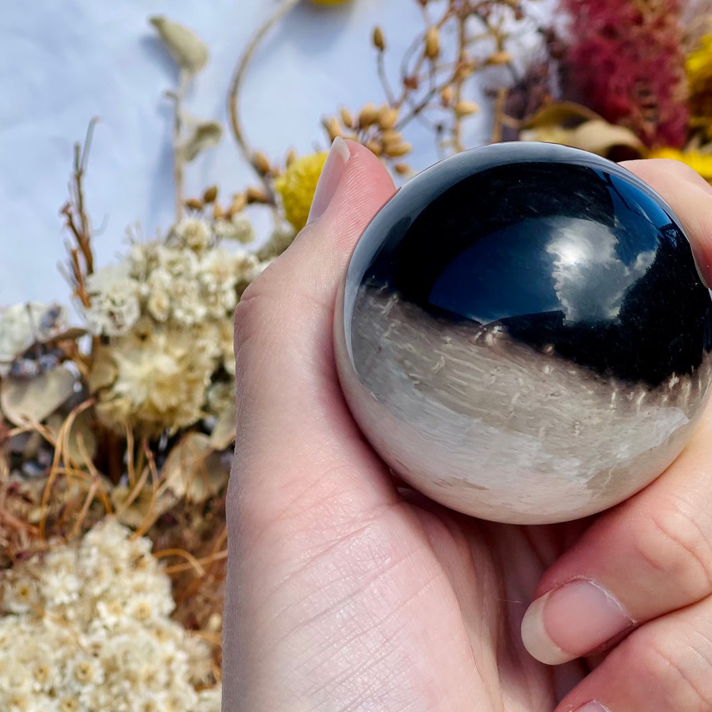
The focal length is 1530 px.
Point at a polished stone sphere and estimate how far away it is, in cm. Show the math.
Pixel: (525, 334)
Opposite edges: (401, 190), (651, 479)
Apparent size = √((651 - 401)² + (479 - 190)²) = 382 px
Real size ≈ 5.2 cm
Depth = focal length × real size / apparent size = 1530 × 5.2 / 382 = 20.8 cm
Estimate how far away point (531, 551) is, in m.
0.260
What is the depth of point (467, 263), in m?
0.204
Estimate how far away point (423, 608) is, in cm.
23.6
